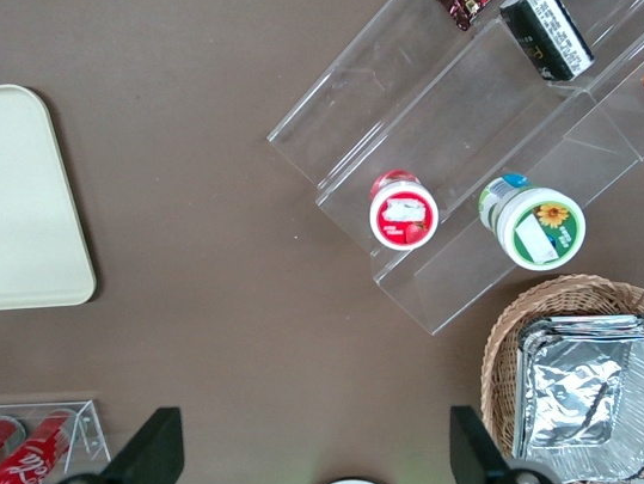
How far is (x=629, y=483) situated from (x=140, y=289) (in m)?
0.70

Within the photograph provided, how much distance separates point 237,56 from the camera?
0.50 metres

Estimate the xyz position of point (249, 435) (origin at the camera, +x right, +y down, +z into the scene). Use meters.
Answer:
(-0.103, 0.276, 0.653)

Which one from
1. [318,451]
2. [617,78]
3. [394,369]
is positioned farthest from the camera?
[318,451]

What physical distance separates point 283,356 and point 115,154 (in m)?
0.32

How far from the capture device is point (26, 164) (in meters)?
0.55

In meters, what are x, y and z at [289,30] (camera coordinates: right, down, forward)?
(-0.033, -0.221, 0.486)

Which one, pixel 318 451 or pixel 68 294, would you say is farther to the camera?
pixel 318 451

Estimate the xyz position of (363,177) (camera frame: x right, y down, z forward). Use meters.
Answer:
(0.048, -0.073, 0.525)

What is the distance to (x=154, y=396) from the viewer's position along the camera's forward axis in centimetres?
64.4

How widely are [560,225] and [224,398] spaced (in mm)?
504

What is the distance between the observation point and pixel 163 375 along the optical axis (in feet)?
2.07

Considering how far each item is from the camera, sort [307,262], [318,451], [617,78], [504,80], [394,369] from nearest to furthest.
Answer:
[617,78] < [504,80] < [307,262] < [394,369] < [318,451]

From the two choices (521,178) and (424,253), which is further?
(424,253)

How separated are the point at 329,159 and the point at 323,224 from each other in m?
0.08

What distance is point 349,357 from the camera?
1.974 ft

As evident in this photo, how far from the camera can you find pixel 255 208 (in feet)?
1.80

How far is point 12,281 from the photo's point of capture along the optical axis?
0.60 meters

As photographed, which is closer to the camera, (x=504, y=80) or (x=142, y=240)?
(x=504, y=80)

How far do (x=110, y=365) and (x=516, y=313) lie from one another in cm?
52.8

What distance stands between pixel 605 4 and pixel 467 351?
1.362 ft

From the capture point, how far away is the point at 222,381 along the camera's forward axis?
2.060 feet

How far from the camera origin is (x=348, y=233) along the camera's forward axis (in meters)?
0.55
